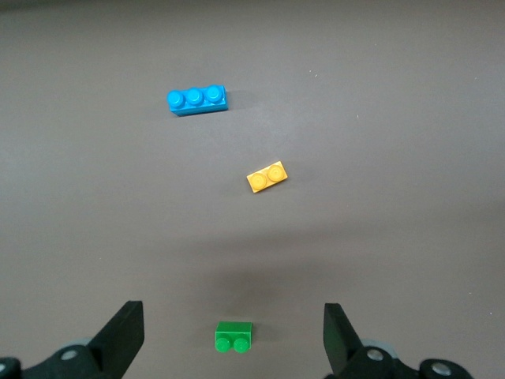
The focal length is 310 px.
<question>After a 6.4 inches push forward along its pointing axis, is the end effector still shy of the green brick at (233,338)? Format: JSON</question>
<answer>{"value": true}</answer>
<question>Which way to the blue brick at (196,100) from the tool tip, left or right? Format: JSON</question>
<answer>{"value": "left"}</answer>
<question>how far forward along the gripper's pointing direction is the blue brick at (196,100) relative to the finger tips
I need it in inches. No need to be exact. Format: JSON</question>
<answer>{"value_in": 14}</answer>
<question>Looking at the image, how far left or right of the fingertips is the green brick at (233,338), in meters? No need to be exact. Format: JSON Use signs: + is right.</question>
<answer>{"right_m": -0.03}</answer>
